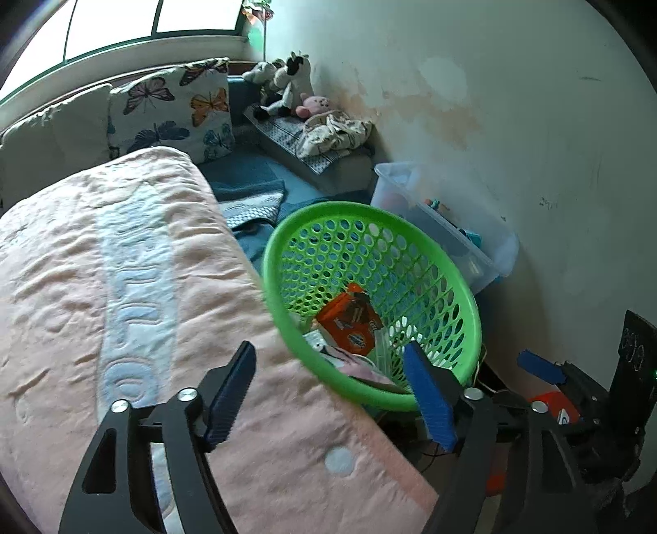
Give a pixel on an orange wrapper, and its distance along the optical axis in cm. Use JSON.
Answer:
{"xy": [348, 321], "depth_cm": 37.8}

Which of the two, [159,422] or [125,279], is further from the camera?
[125,279]

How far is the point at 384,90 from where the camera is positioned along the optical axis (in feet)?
2.553

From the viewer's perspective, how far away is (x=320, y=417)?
0.164 m

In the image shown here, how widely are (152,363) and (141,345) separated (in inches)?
0.76

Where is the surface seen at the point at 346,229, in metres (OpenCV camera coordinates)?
(0.027, -0.073, 0.360)

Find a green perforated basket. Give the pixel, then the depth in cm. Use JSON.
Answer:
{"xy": [460, 288], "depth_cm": 31.8}

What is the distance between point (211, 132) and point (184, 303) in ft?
3.382

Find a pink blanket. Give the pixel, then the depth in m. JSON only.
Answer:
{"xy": [123, 266], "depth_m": 0.195}

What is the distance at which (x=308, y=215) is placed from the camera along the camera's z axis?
0.302 metres

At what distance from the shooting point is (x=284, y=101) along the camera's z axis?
2.991 feet

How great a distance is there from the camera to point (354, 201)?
953 mm

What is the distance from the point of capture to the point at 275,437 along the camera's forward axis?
0.148 meters

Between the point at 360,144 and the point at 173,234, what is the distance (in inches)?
34.45

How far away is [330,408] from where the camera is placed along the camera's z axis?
17.0 centimetres

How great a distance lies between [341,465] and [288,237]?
0.742 feet

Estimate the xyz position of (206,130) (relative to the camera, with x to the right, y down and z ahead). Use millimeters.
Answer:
(-522, -645, 861)

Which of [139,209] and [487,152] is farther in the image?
[487,152]

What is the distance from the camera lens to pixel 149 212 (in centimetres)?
25.0

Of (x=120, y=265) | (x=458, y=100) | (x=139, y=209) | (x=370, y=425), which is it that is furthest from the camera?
(x=458, y=100)
